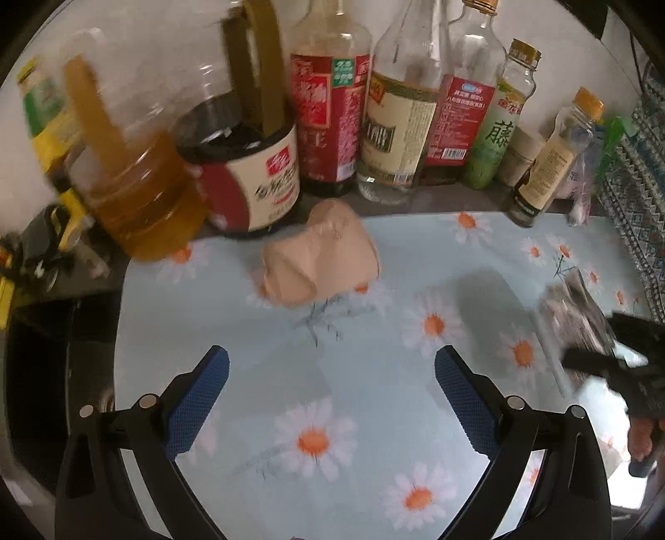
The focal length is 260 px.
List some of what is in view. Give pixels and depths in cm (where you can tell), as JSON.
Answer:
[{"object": "patterned cloth", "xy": [640, 199]}, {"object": "dark sink", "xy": [50, 365]}, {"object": "mat", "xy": [374, 374], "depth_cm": 18.3}, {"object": "crushed tan paper cup", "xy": [320, 259], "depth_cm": 17.1}]

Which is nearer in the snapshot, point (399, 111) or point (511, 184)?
point (399, 111)

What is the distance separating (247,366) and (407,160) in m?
0.21

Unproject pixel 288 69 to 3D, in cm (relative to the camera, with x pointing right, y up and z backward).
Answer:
(-3.5, 16.0, -14.6)

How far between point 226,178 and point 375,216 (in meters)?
0.15

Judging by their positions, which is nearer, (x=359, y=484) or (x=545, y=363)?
(x=359, y=484)

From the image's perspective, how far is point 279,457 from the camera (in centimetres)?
15.1

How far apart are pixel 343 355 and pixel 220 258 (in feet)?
0.47

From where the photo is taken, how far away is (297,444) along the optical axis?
0.515ft

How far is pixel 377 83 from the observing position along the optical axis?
0.15 meters

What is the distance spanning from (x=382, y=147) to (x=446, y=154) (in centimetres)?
9.1

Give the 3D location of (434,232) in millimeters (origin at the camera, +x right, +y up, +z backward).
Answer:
(103, 46, -245)

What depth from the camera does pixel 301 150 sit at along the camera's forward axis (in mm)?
209

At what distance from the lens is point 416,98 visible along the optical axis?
0.14 m

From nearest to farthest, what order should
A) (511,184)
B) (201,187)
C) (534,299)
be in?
(201,187)
(534,299)
(511,184)

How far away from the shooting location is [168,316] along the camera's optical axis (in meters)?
0.20

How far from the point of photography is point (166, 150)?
0.513 feet

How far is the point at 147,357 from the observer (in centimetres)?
17.7
